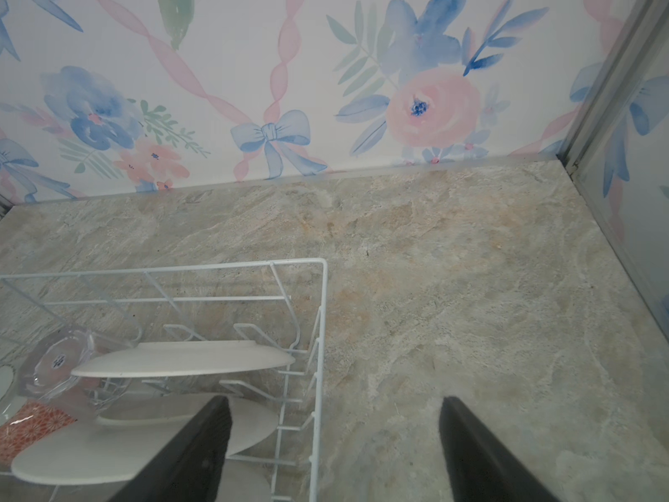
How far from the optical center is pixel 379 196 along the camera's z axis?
46.7 centimetres

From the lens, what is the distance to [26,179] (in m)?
0.604

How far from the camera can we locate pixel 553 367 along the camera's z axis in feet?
0.954

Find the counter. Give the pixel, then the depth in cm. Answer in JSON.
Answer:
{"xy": [475, 283], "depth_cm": 35.5}

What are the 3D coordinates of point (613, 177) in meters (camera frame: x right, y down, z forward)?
(0.413, -0.102, 0.416)

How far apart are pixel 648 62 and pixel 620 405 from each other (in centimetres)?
38.7

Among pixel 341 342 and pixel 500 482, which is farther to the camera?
pixel 341 342

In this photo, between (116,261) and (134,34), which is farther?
(116,261)

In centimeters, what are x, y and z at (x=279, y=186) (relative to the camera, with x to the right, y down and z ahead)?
(-10.2, -11.2, 52.2)

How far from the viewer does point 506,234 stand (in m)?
0.388

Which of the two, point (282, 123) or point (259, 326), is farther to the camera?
point (282, 123)

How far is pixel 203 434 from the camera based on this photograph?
76 mm

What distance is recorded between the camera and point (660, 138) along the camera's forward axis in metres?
0.346

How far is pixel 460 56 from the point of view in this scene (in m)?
0.390

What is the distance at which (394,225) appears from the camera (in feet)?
1.406

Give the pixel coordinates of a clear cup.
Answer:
(61, 361)

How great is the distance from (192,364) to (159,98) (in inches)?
17.65

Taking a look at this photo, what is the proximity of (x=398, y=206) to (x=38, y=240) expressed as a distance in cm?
68.9

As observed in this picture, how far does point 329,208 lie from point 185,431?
0.412 meters
